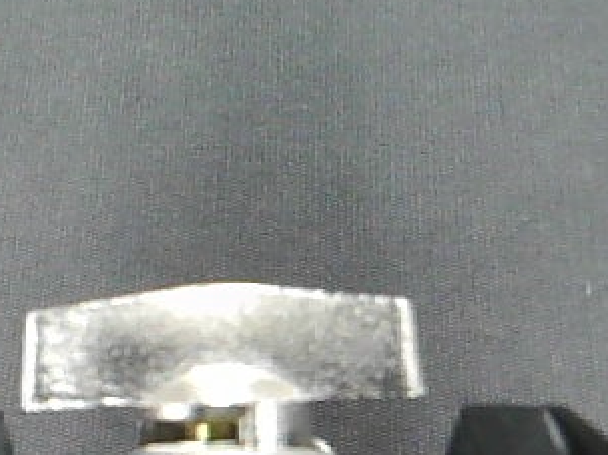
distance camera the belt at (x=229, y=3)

From the viewpoint of this photo, the belt at (x=229, y=3) is 41.5 cm away.

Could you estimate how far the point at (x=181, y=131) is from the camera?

The camera sees the point at (x=181, y=131) at a depth of 39.1 cm.

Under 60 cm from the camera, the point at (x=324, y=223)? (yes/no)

yes

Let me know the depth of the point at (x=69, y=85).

Relative to the camera, the point at (x=69, y=85) sits at a depth of 39.4 cm.

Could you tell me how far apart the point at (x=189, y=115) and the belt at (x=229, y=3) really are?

In the real scene, the point at (x=189, y=115) and the belt at (x=229, y=3) are separated by 5.6 cm, point to point.

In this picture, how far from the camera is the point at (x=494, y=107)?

The range from the camera to the point at (x=494, y=107) is 40.5 cm.

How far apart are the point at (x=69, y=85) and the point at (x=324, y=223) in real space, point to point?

The straight-line distance between the point at (x=69, y=85) and the point at (x=324, y=223) is 11.8 cm.

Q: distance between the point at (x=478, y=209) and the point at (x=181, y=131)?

The 3D distance between the point at (x=478, y=209) and the point at (x=181, y=131) comes to 12.0 cm.

